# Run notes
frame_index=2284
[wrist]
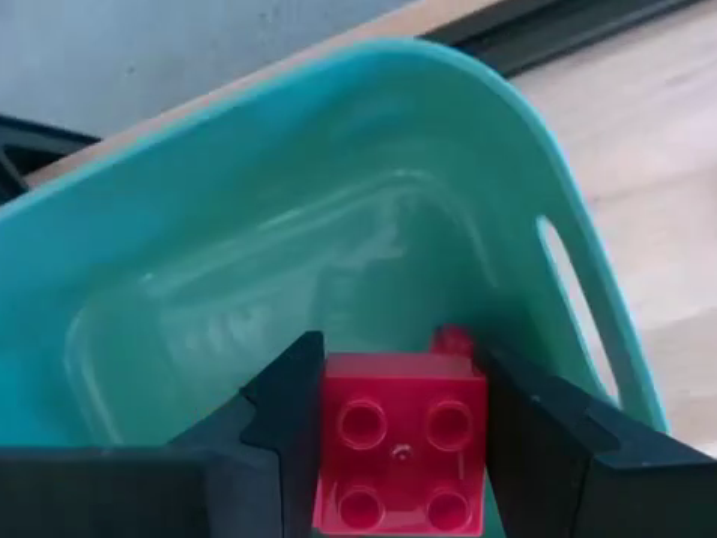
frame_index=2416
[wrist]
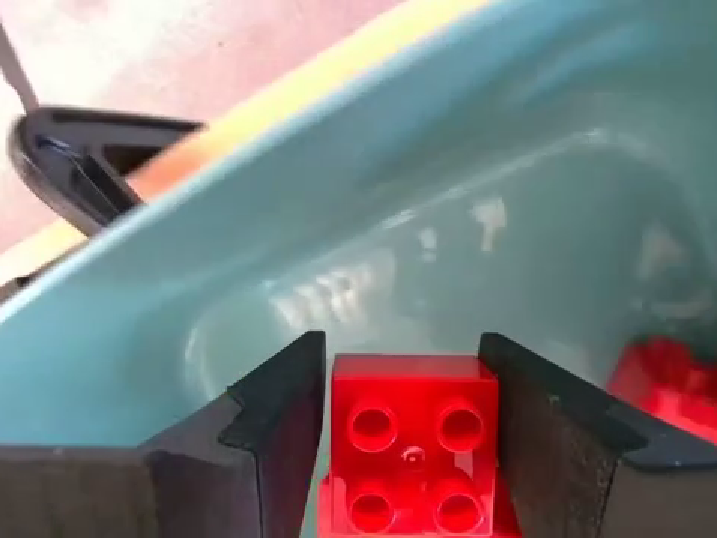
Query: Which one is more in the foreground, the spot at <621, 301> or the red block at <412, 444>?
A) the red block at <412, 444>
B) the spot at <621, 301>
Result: A) the red block at <412, 444>
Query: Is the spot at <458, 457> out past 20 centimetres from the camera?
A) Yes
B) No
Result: B) No
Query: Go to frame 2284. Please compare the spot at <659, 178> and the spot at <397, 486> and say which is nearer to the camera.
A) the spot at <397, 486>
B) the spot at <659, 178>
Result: A) the spot at <397, 486>
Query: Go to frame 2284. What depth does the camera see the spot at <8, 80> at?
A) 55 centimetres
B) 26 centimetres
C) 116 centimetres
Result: C) 116 centimetres
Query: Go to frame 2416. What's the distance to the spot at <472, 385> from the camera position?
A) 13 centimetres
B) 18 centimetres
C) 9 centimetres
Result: C) 9 centimetres
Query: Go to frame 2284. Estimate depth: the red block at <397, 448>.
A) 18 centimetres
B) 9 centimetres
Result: B) 9 centimetres
